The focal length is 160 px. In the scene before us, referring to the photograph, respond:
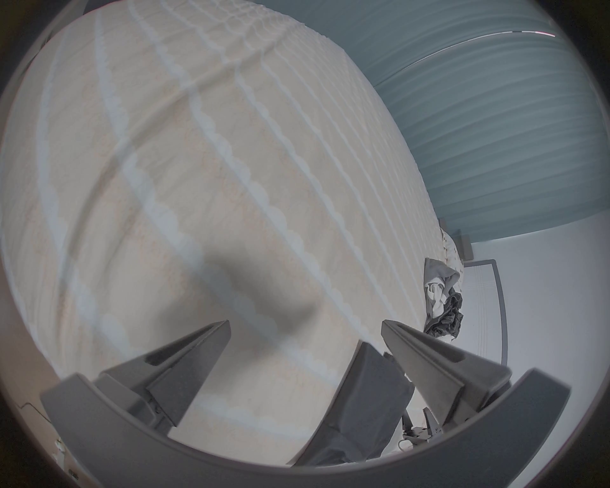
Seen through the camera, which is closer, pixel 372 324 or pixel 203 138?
pixel 203 138

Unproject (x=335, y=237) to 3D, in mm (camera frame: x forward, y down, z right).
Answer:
(204, -9, 40)

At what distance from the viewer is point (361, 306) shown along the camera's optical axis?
219mm

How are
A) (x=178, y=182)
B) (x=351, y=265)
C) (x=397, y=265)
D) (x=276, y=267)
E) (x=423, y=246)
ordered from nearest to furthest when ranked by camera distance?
1. (x=178, y=182)
2. (x=276, y=267)
3. (x=351, y=265)
4. (x=397, y=265)
5. (x=423, y=246)

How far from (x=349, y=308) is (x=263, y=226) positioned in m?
0.15

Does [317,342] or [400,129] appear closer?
[317,342]

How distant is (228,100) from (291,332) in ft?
0.81

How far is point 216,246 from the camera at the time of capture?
0.374 ft

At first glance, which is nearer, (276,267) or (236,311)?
(236,311)

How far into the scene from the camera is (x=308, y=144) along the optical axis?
0.20m

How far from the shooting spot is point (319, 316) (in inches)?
6.58

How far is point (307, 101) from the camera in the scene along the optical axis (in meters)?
0.22

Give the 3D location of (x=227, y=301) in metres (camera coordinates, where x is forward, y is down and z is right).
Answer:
(0.112, 0.043, -0.056)

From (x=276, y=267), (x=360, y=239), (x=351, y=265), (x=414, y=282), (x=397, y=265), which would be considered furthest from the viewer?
(x=414, y=282)

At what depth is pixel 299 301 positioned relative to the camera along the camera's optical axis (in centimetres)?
15.4

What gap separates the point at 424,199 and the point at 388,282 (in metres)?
0.77

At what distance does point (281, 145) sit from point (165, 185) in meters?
0.13

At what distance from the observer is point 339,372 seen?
0.567ft

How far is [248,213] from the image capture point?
0.14 meters

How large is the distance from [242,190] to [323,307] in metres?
0.14

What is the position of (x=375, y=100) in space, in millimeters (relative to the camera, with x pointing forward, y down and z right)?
(605, -699, 349)

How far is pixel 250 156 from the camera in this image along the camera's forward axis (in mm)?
144
